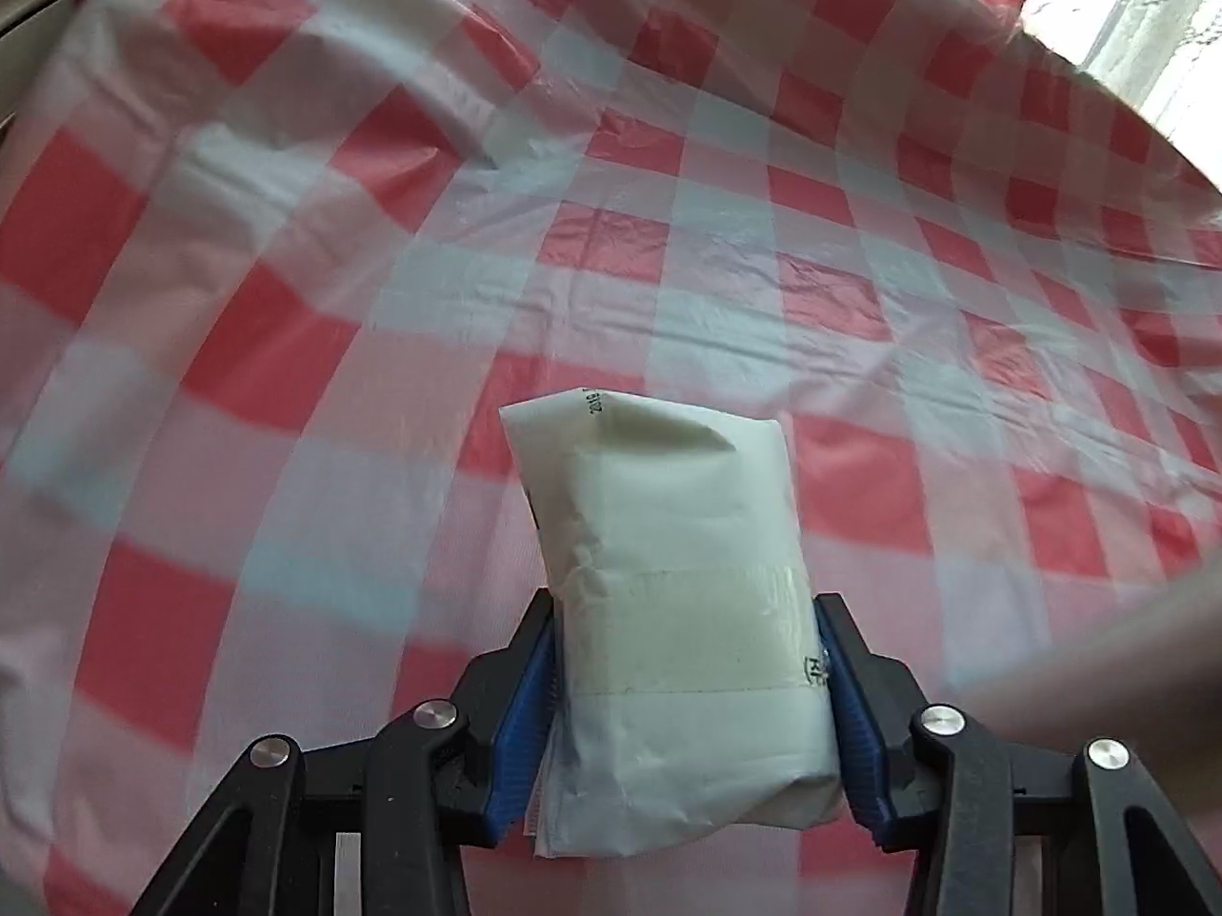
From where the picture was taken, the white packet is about 3 inches away.
